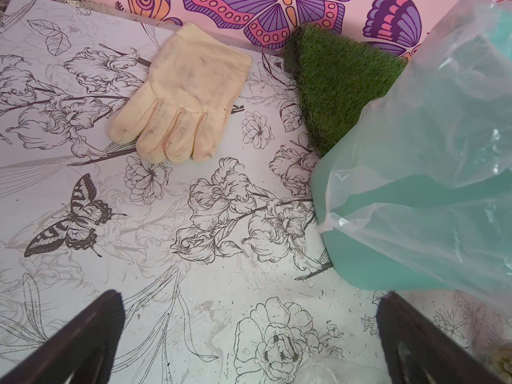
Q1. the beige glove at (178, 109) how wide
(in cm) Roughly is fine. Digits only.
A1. 13

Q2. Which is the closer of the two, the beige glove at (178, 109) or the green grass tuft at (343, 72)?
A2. beige glove

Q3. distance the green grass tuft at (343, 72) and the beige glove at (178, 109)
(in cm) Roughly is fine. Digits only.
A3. 32

